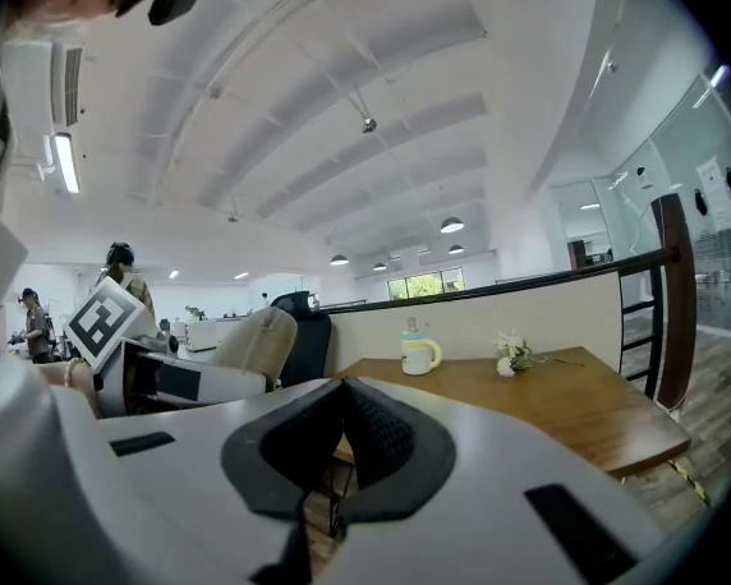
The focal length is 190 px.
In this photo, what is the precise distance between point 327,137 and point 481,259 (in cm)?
523.0

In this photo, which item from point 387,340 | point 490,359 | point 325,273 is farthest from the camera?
point 325,273

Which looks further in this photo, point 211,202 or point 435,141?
point 211,202

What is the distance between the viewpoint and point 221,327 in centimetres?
179.9

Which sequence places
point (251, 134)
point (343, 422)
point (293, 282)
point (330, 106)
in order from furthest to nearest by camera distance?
point (293, 282), point (251, 134), point (330, 106), point (343, 422)

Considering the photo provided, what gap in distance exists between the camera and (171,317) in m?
3.15

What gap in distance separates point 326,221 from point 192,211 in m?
3.33

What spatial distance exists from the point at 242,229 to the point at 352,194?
2819 millimetres

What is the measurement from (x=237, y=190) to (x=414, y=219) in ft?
15.15

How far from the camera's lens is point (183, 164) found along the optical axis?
186.5cm

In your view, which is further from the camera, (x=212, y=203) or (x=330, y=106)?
(x=212, y=203)

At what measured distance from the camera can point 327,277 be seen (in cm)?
588.1

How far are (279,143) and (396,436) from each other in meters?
3.35

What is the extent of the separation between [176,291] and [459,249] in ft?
25.23

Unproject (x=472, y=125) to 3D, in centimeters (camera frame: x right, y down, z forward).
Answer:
(191.6, -281.9, 246.8)

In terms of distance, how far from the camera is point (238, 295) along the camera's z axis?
4.33 metres

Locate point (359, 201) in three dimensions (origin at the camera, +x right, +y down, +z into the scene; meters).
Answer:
(-0.114, -2.226, 4.406)

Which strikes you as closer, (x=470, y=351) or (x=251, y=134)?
(x=470, y=351)

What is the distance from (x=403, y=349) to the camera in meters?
0.74

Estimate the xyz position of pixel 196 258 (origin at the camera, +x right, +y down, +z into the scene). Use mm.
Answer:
(-3737, -723, 3316)

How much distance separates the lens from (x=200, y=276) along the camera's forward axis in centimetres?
355.9

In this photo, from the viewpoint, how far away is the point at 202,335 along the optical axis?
4.437 ft

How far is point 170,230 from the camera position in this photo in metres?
2.75
